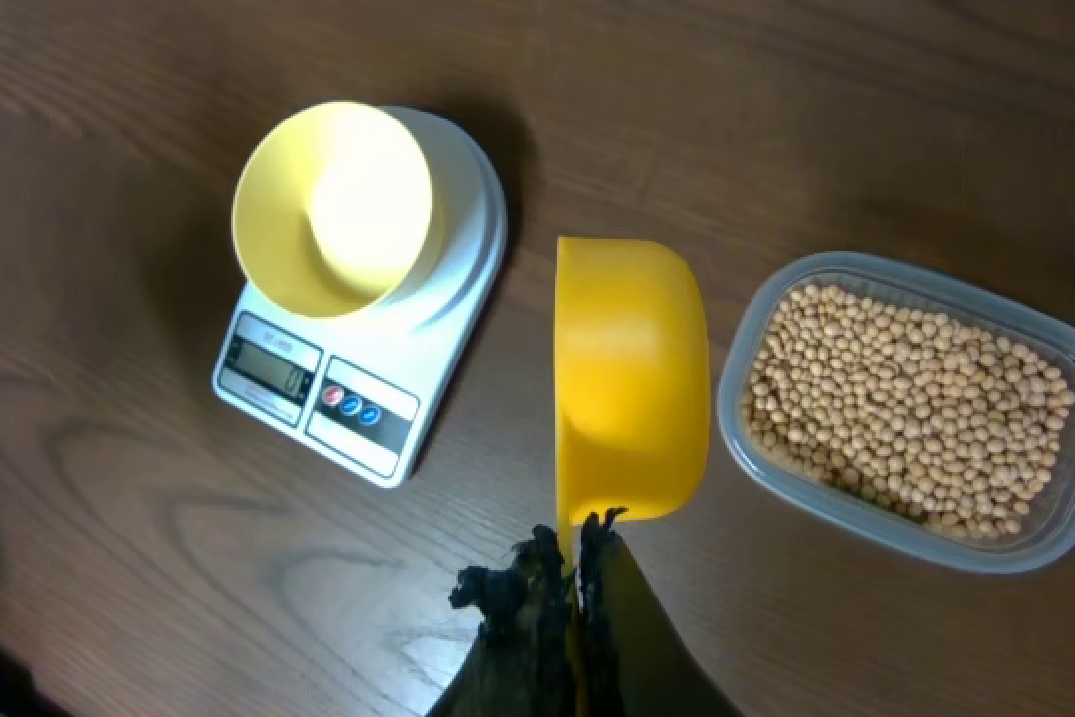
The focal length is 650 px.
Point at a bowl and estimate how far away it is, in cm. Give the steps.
Location: (902, 285)
Opposite edges: (872, 538), (969, 285)
Size in pixels = √((969 - 872)² + (538 - 285)²) = 271 px
Physical size ≈ 12.2 cm
Distance from the camera = focal length · physical size / size in pixels = 650 · 12.2 / 271 = 29.3 cm
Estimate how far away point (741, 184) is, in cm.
38.0
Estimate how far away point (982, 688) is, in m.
0.332
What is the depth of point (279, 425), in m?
0.415
